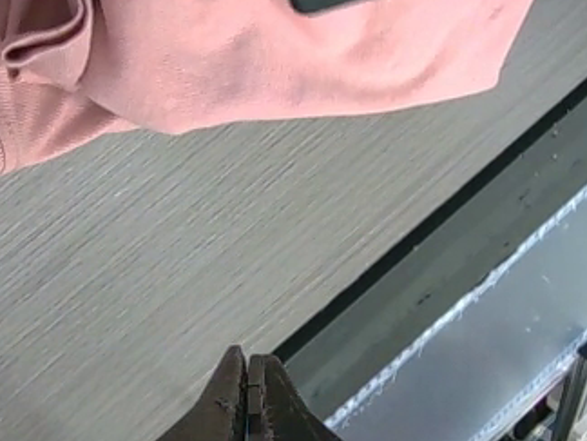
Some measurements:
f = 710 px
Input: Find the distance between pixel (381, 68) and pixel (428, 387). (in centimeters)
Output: around 39.8 cm
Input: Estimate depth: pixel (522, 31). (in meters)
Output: around 0.372 m
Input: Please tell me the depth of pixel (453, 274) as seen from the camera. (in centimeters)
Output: around 49.4 cm
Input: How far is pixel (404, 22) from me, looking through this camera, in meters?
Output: around 0.254 m
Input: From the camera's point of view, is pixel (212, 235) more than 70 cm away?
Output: no
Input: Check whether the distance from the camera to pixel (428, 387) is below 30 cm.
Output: no
